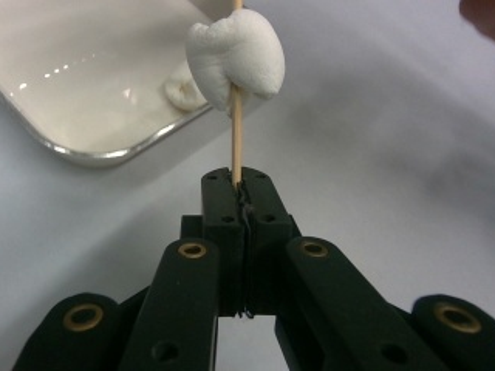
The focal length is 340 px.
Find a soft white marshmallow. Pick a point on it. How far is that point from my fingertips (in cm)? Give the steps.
Where the fingertips would meet: pixel (229, 208), depth ≈ 11.4 cm
Soft white marshmallow: pixel (234, 53), depth ≈ 9.2 cm
Forward = object depth - fingertip depth = 9.2 - 11.4 = -2.2 cm
Right of the fingertips ≈ 0.0 cm
Down from the fingertips ≈ -4.4 cm
Distance = √(forward² + right² + down²) = √((-2.2)² + 0.0² + (-4.4)²) = 4.9 cm
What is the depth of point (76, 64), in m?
0.174
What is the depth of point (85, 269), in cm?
12.7
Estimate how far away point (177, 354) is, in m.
0.049
